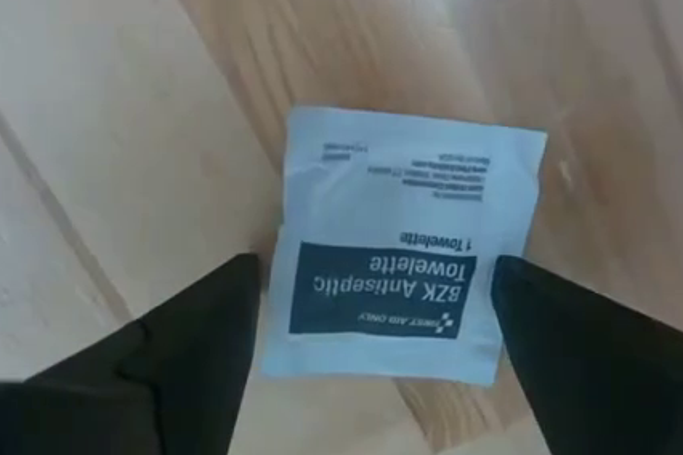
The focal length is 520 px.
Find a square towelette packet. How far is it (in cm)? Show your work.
Location: (404, 244)
Edge pixels: (383, 375), (418, 117)
Apparent size = sqrt((418 - 383)^2 + (375 - 117)^2) = 260 px
Physical size ≈ 5.4 cm
Depth = focal length * physical size / apparent size = 520 * 5.4 / 260 = 10.8 cm
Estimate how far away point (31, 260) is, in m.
0.11
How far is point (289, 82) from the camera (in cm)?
9.7
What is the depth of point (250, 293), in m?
0.10
